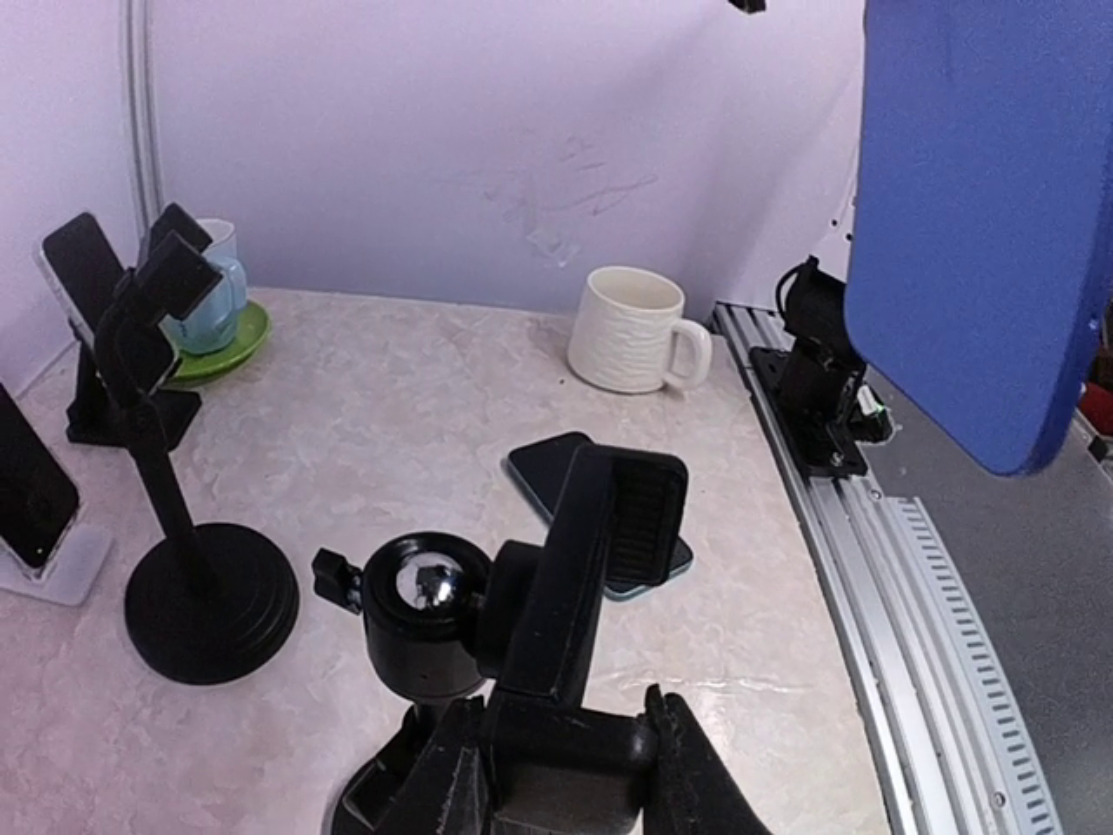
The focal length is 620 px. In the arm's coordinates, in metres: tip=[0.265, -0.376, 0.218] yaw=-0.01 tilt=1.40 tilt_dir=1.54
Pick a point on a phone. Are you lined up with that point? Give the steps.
Phone: at (539, 465)
Going straight down, the gripper lands at: (565, 722)
Error right in the image ≈ 0.010 m, ignoring height (the point only appears left of the landing spot because of the viewpoint)
Error up in the image ≈ 0.300 m
Image right, in the arm's axes = (cos(yaw), sin(yaw)) = (cos(-0.01), sin(-0.01)) = (1.000, -0.010)
Image up, in the arm's axes = (-sin(yaw), cos(yaw)) = (0.010, 1.000)
Move = error right × image right + error up × image up = 0.010 × (1.000, -0.010) + 0.300 × (0.010, 1.000) = (0.013, 0.300) m
Goal = tip + move = (0.265, -0.376) + (0.013, 0.300) = (0.278, -0.076) m
Length of the move = √(0.013² + 0.300²) = 0.300 m
Lined up (within 0.02 m)? 0.300 ≥ 0.02, so no
